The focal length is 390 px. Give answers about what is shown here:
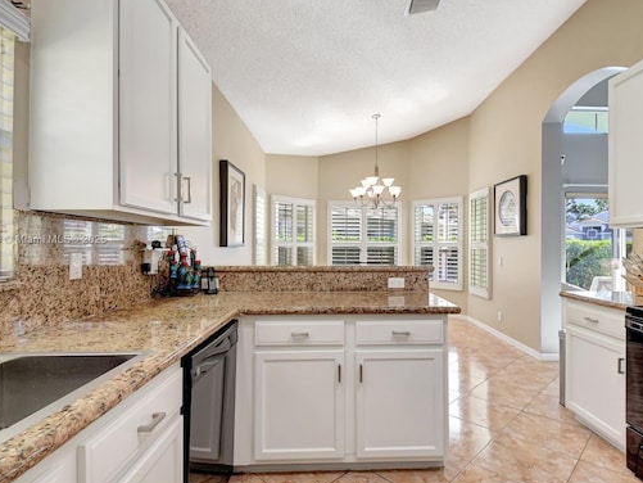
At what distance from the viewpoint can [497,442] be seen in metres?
2.29

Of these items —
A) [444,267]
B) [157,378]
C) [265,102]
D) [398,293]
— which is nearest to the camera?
[157,378]

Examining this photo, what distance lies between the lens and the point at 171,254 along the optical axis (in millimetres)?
2580

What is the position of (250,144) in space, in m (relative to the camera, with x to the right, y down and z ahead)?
(-0.97, -1.36, 5.60)

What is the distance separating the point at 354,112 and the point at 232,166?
5.67 feet

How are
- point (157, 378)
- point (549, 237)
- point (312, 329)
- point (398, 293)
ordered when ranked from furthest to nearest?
1. point (549, 237)
2. point (398, 293)
3. point (312, 329)
4. point (157, 378)

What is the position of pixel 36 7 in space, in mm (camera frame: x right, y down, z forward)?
(-1004, -832, 1475)

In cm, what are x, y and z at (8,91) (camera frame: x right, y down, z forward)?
(-106, -51, 142)

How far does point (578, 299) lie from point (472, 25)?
241 cm

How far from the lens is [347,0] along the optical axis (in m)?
2.73

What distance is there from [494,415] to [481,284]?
297 cm

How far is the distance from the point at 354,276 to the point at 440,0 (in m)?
2.18

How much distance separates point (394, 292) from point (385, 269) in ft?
0.55

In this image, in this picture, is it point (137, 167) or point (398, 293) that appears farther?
point (398, 293)

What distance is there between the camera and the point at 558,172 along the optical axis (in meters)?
3.78

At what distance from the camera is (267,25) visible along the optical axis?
289 cm

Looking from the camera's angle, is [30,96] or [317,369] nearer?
[30,96]

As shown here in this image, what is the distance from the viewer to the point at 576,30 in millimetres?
3323

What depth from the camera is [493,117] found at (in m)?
4.97

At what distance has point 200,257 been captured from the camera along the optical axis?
359cm

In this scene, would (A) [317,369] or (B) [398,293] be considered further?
(B) [398,293]

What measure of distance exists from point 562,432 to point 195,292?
2.50 metres

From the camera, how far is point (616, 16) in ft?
9.40
